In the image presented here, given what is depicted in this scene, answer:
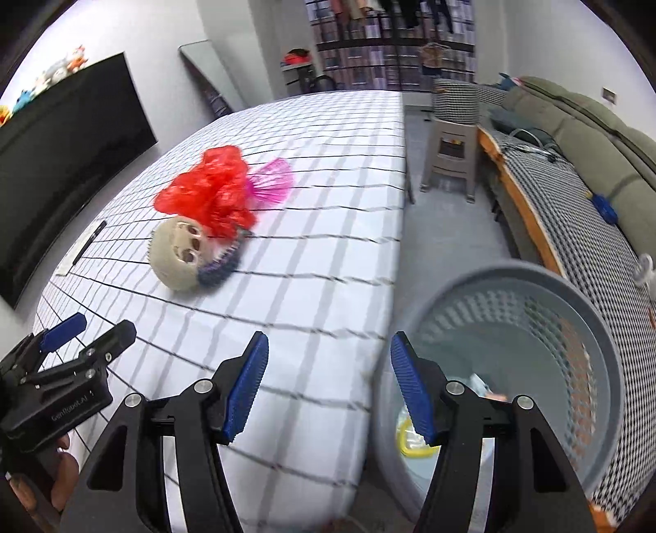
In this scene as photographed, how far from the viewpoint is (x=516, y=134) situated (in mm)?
970

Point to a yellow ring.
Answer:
[414,445]

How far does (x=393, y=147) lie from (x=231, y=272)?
0.999 feet

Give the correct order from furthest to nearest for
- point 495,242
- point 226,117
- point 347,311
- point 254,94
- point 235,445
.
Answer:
point 254,94 → point 495,242 → point 226,117 → point 347,311 → point 235,445

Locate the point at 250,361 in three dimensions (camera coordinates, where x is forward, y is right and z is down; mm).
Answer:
(92, -31, 32)

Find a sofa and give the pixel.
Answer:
(574, 156)

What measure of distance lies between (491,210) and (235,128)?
144.9 centimetres

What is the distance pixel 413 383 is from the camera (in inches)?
3.30

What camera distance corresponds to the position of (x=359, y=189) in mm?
275

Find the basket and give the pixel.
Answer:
[595, 328]

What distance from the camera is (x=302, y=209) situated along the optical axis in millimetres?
267

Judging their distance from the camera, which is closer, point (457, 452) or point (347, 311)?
point (457, 452)

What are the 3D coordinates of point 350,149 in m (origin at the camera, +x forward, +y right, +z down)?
(0.357, 0.033, -0.204)

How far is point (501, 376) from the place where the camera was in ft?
0.94

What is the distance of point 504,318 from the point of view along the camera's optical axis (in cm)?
24.9

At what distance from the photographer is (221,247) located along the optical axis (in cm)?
25.1

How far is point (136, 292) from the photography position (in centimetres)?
23.2

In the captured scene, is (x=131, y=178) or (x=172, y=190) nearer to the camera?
(x=172, y=190)

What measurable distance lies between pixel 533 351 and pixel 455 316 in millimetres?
134

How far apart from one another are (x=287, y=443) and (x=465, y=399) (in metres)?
0.10
